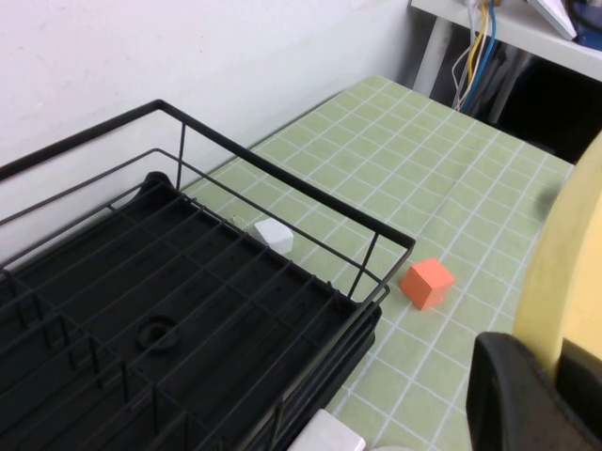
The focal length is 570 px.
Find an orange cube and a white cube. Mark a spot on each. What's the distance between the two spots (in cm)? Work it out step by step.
Orange cube: at (427, 281), depth ≈ 60.0 cm
White cube: at (270, 232), depth ≈ 60.8 cm
Difference in the image plane ≈ 17.4 cm
Depth difference = 60.8 − 60.0 = 0.8 cm
Total distance = √(difference in the image plane² + depth difference²) = √(17.4² + 0.8²) = 17.4 cm
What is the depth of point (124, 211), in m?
0.612
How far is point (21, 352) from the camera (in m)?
0.468
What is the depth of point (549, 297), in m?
0.102
